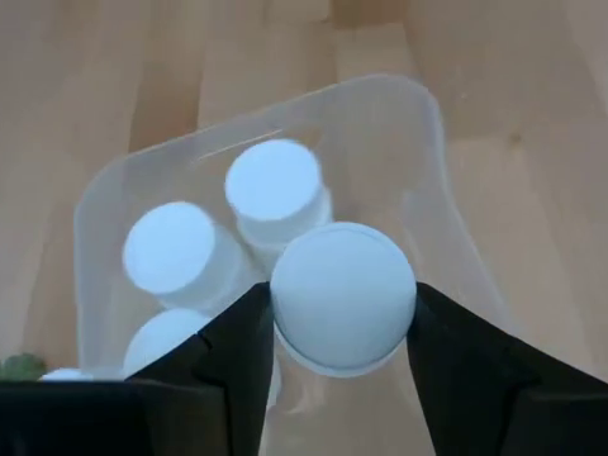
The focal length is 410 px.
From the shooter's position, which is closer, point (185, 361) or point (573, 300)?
point (185, 361)

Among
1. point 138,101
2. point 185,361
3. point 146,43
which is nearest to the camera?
point 185,361

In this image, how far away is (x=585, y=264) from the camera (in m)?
0.196

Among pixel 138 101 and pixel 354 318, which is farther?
pixel 138 101

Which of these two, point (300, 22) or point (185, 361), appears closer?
point (185, 361)

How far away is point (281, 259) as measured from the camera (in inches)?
4.12

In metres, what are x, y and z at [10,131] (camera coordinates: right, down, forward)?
(-0.213, -0.070, 0.288)

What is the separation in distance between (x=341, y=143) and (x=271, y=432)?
0.520 feet

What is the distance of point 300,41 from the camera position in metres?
0.284

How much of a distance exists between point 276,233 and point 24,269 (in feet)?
0.596

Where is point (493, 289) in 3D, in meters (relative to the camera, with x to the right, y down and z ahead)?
(0.090, 0.029, 0.197)

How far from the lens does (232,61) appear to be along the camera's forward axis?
11.21 inches

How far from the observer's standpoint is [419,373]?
91mm

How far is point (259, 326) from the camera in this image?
0.080 metres

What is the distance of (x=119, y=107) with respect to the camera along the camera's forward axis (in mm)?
282

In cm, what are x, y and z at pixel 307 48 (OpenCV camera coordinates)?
(0.2, -12.2, 28.0)

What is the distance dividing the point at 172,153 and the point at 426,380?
21.8cm

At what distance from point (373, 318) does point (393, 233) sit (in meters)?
0.124

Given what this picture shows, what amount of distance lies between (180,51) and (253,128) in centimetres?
9.8

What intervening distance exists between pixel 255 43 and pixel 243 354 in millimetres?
268

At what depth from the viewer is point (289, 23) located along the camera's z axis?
292 mm

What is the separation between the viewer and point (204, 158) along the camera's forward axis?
0.253 meters

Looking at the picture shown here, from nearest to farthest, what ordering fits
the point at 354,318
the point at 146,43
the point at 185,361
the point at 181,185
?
1. the point at 185,361
2. the point at 354,318
3. the point at 181,185
4. the point at 146,43
